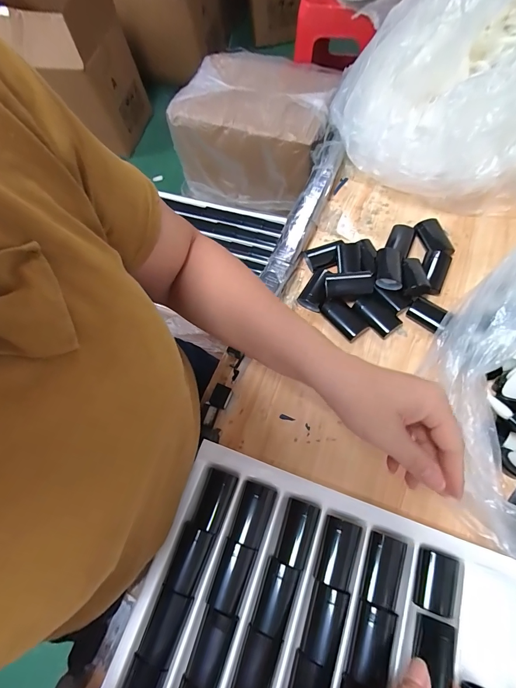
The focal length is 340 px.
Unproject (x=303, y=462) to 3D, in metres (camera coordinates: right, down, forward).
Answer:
(0.052, 0.134, 0.382)

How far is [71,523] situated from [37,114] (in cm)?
21.9

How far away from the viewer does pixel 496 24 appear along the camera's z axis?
57.0cm

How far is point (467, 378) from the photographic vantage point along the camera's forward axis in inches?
14.07

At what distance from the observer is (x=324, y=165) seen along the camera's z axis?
1.796 ft

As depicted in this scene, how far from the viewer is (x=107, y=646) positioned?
0.331 meters

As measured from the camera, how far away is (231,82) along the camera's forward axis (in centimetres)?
120.3

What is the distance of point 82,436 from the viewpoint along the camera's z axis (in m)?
0.182

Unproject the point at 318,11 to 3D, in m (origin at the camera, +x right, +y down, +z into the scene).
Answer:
(0.219, -1.194, 1.220)

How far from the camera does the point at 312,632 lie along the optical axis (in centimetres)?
30.6

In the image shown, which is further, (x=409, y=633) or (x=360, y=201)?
(x=360, y=201)

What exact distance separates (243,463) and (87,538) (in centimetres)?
19.9

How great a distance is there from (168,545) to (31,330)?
0.274 metres

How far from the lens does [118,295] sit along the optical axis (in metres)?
0.204

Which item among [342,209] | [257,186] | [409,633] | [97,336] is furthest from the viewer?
[257,186]

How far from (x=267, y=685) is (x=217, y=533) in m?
0.126

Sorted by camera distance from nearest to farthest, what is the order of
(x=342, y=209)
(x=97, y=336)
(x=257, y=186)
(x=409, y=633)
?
(x=97, y=336), (x=409, y=633), (x=342, y=209), (x=257, y=186)

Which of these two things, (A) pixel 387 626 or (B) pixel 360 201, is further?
(B) pixel 360 201

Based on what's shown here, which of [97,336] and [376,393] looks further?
[376,393]

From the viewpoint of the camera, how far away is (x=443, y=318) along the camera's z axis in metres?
0.420

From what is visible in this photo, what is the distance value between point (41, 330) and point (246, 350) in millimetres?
199

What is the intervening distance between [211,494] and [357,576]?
16.0 centimetres

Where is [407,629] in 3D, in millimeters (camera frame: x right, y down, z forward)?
(132, 252, 300)
